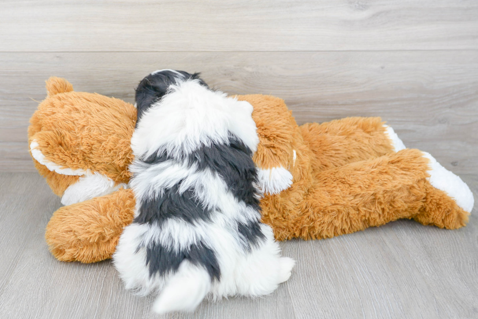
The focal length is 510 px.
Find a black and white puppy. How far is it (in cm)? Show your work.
Location: (195, 198)
Opposite edges: (181, 71), (207, 293)
Size in pixels = √((207 − 181)² + (293 − 71)²) = 224 px
True size ≈ 26.4 cm
Depth = focal length × true size / size in pixels = 510 × 26.4 / 224 = 60.1 cm
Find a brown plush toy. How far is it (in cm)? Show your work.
Location: (284, 161)
Opposite edges: (34, 164), (468, 189)
Size in pixels = √((468 − 34)² + (189 − 164)²) = 435 px
True size ≈ 58.8 cm
Depth = focal length × true size / size in pixels = 510 × 58.8 / 435 = 68.9 cm
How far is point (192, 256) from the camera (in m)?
0.557
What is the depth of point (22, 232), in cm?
73.7
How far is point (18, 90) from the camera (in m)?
0.827
